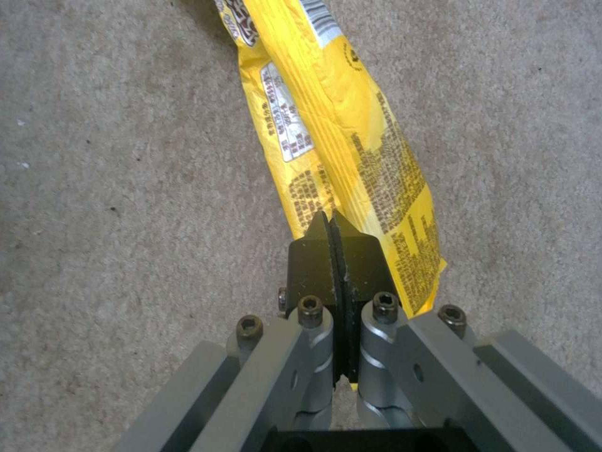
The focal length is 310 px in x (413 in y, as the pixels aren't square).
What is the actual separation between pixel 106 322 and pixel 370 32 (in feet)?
0.61

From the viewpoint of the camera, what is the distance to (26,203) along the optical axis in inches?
5.58

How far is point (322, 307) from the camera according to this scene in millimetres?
95

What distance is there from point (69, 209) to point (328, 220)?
0.12 m

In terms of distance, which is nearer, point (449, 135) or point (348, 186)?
point (348, 186)

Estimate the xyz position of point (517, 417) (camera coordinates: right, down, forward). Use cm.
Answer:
(4.1, 2.8, 5.8)

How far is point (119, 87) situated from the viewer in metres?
0.16

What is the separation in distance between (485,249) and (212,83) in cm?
17.7

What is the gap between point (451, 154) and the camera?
18.9cm

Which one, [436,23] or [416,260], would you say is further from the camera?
[436,23]

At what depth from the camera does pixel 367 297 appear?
0.331 feet

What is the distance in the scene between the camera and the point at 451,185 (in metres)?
0.19

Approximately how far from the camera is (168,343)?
14.8 centimetres

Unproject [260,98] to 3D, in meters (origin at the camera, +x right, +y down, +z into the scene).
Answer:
(-0.020, -0.046, 0.149)

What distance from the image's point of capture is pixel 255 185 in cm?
16.8

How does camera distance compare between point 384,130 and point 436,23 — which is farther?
point 436,23

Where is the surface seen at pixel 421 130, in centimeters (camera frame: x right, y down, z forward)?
(7.3, -4.3, 18.7)

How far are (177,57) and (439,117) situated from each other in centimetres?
15.6

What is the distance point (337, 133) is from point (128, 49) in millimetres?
116

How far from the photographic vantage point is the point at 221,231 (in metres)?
0.16

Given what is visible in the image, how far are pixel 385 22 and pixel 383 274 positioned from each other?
0.14 meters
